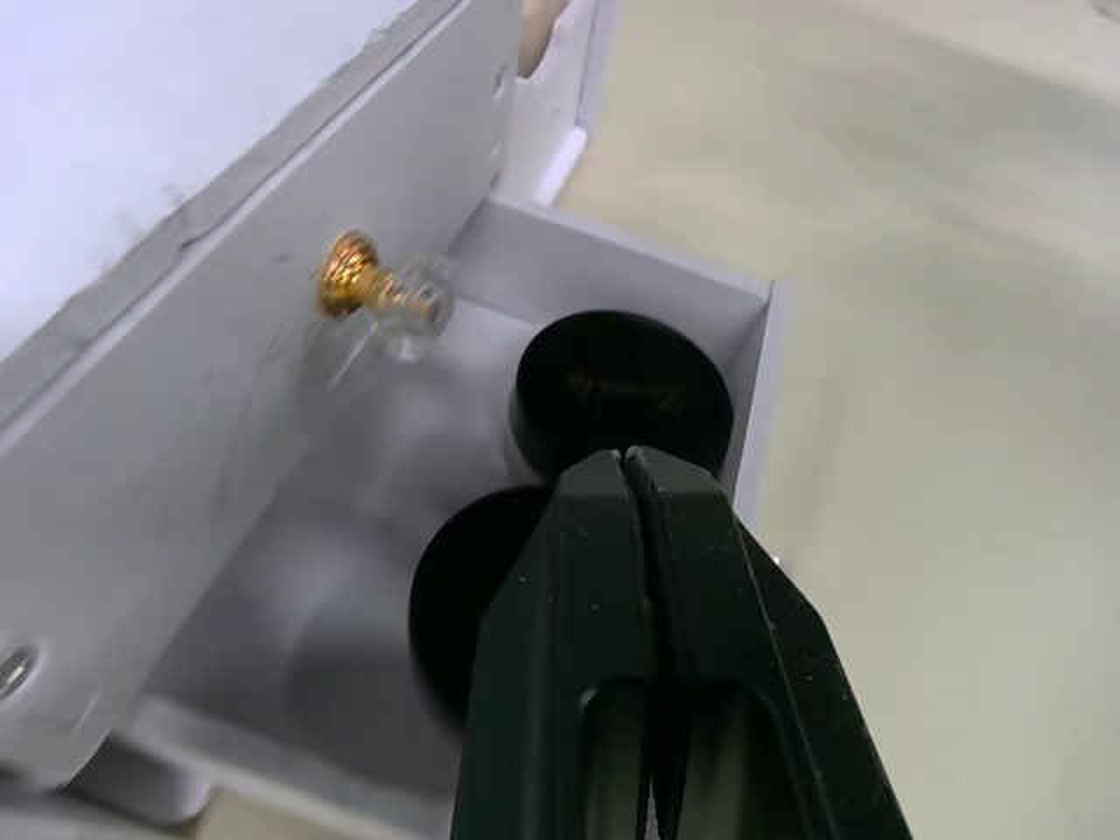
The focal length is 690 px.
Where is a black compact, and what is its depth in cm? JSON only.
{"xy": [608, 380], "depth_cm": 15.8}
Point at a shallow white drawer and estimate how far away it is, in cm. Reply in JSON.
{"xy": [410, 459], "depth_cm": 16.8}
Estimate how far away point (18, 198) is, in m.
0.084
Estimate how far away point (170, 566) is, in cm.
9.3
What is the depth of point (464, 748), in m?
0.056
